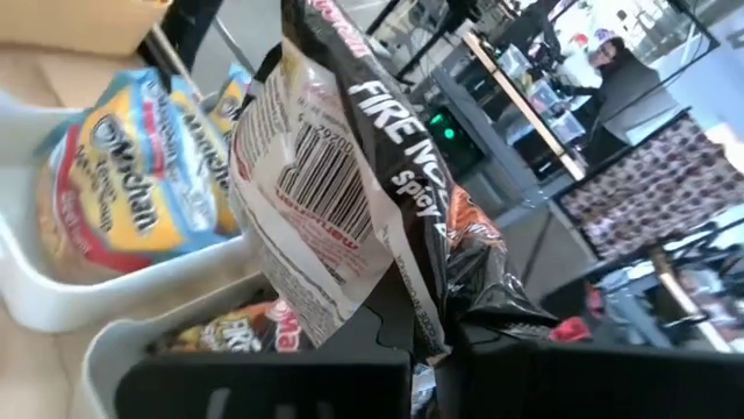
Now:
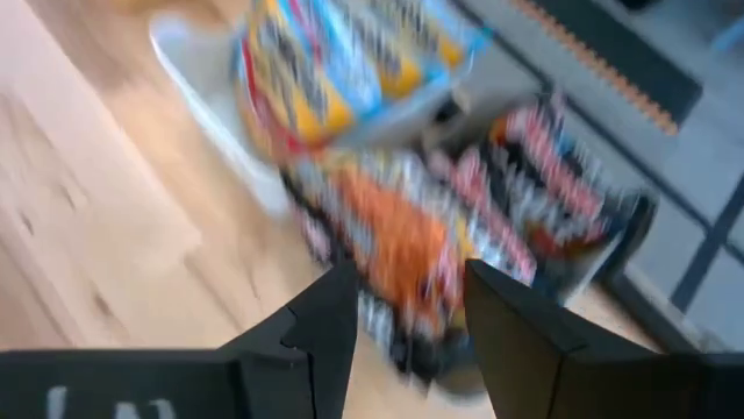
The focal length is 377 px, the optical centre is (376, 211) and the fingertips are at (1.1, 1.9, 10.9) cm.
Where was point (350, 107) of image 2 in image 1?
[181, 223]
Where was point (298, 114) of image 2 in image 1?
[115, 220]
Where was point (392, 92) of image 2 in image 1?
[226, 220]
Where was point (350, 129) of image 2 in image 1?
[173, 247]
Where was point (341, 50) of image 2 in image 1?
[186, 166]
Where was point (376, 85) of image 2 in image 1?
[213, 208]
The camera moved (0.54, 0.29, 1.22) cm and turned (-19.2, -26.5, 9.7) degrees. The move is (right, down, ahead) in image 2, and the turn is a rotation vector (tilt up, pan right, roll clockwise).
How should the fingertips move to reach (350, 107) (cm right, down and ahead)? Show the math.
Same point in image 1: (181, 223)
Lens distortion: small, but the parallax is too slight for a reliable depth
Depth: about 21.2 cm
Right of the camera = (x - centre x) * depth / focal length = (350 - 376) * 21.2 / 377 = -1.5 cm
Down from the camera = (y - centre y) * depth / focal length = (107 - 211) * 21.2 / 377 = -5.8 cm
Offset = (right, down, depth) - fingertips = (-1.5, -5.8, 21.2) - (1.1, 1.9, 10.9) = (-2.6, -7.7, 10.3) cm
Between the fingers? no
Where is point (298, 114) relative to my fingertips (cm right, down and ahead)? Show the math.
Same point in image 1: (115, 220)
Lens distortion: small, but the parallax is too slight for a reliable depth
Depth: about 22.9 cm
Right of the camera = (x - centre x) * depth / focal length = (298 - 376) * 22.9 / 377 = -4.7 cm
Down from the camera = (y - centre y) * depth / focal length = (114 - 211) * 22.9 / 377 = -5.9 cm
Offset = (right, down, depth) - fingertips = (-4.7, -5.9, 22.9) - (1.1, 1.9, 10.9) = (-5.8, -7.8, 12.0) cm
Between the fingers? no
